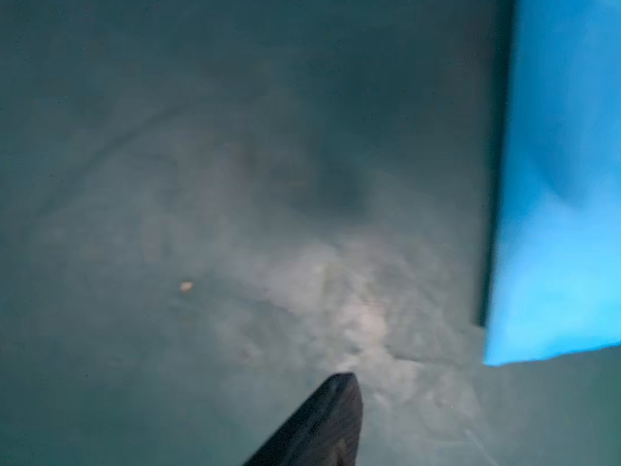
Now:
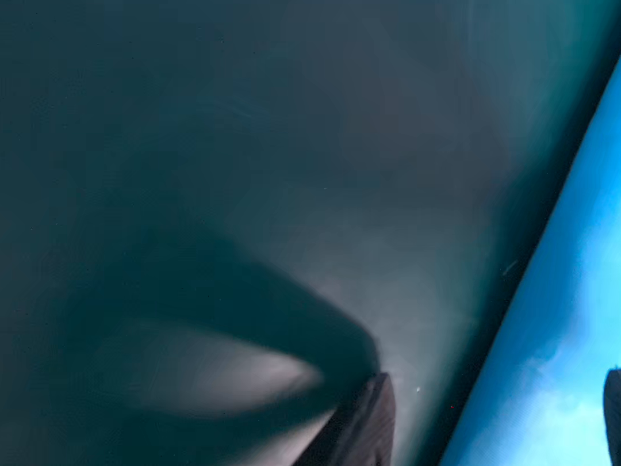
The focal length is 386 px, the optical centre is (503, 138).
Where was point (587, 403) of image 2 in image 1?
[564, 241]
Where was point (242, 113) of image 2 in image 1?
out of view
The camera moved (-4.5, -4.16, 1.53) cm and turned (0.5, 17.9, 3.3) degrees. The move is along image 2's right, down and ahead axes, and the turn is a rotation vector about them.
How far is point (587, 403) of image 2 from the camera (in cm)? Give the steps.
Same point in image 1: (564, 241)
Lens distortion: small, but non-square pixels can throw off triangulation
Depth by eye ≈ 11.9 cm
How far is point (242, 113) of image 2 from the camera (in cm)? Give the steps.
Same point in image 1: out of view, so can't triangulate
Depth by eye ≈ 6.9 cm
